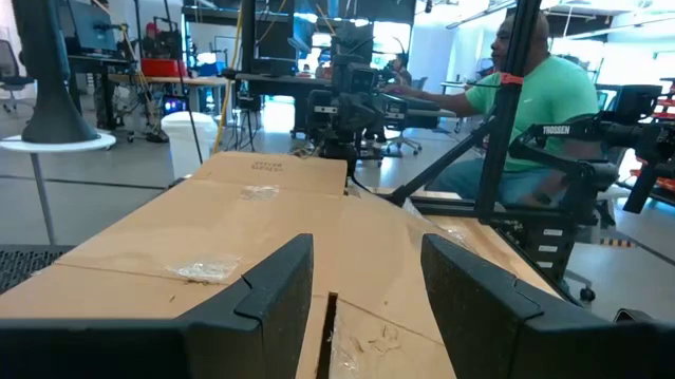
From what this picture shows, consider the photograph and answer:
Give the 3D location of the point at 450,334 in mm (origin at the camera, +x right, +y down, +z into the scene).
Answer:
(29, 37, 87)

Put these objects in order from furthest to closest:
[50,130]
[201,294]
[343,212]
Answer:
1. [50,130]
2. [343,212]
3. [201,294]

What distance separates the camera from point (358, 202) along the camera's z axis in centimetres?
53.0

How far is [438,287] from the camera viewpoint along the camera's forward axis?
3.66 inches

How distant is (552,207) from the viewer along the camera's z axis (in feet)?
2.92

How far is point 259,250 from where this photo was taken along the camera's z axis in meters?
0.36

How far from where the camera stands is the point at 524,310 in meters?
0.06

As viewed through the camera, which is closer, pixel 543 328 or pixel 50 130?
pixel 543 328

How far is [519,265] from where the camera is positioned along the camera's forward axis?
2.006 ft

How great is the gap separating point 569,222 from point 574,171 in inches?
5.08

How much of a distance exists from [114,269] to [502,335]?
33.7cm

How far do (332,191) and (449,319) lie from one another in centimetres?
48.5

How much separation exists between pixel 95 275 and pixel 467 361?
32.5cm

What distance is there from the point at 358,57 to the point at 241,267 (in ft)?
1.62

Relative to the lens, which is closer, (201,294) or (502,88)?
(201,294)

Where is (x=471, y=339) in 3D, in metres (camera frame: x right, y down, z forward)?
(0.030, 0.034, 0.076)

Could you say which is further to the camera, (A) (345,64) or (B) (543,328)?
(A) (345,64)

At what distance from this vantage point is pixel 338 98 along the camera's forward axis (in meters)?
0.61

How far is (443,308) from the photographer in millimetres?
91

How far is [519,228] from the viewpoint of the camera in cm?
85.3

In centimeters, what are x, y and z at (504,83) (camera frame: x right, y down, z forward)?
(36.9, -23.4, 75.1)

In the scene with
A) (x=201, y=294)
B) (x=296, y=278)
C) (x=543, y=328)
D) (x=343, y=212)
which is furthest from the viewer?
(x=343, y=212)
